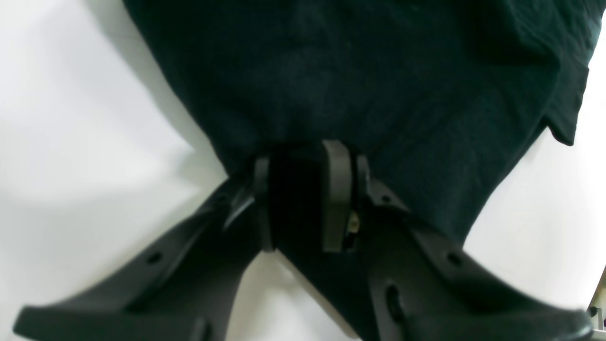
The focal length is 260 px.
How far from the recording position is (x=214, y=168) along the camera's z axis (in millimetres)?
111

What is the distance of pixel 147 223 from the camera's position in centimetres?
10.4

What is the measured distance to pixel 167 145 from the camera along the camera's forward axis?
10.9 centimetres

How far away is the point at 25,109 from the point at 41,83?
0.011 metres

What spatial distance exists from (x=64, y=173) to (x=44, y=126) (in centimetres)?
1.9

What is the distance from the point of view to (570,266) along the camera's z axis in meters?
0.184

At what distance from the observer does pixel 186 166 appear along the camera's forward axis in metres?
0.111

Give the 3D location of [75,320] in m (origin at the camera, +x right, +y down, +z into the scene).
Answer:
(-0.038, 0.024, 0.041)

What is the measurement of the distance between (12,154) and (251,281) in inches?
4.07

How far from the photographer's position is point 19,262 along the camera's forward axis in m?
0.091

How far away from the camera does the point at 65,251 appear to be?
0.096 metres

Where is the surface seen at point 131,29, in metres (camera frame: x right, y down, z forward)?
(-0.074, -0.060, 0.106)

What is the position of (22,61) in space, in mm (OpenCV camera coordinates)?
(-105, -41, 92)

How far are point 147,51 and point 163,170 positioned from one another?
4.9 centimetres

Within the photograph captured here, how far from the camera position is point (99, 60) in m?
0.102

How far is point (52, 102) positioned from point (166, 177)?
0.049 meters

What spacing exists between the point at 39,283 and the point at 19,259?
11mm

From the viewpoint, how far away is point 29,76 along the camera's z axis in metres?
0.093
